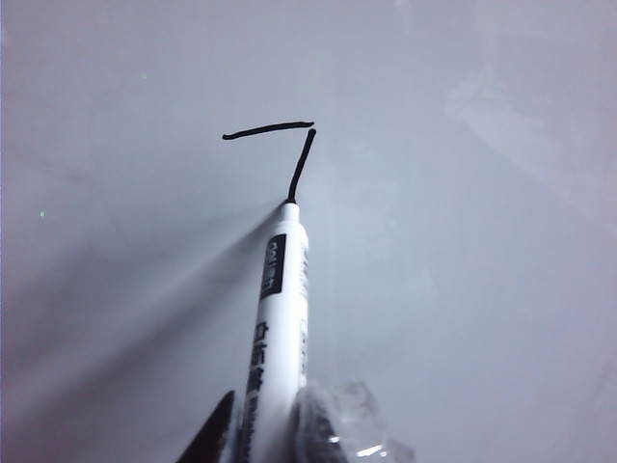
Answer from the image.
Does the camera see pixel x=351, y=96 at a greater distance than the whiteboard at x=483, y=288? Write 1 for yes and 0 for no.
0
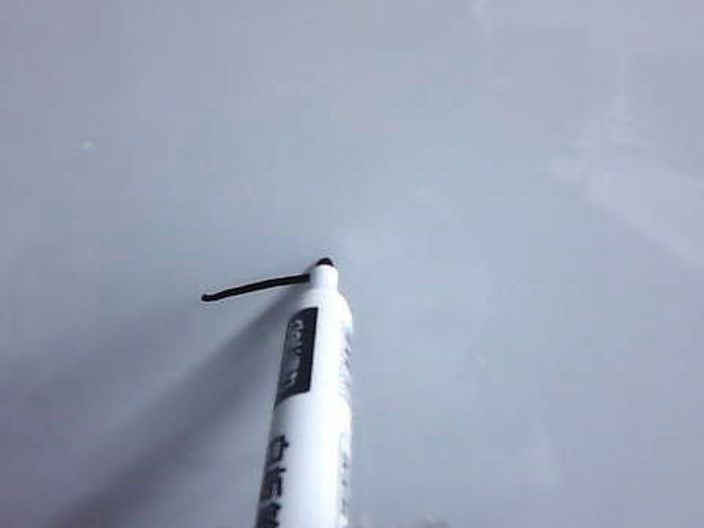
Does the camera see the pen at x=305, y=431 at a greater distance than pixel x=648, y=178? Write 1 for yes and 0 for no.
0
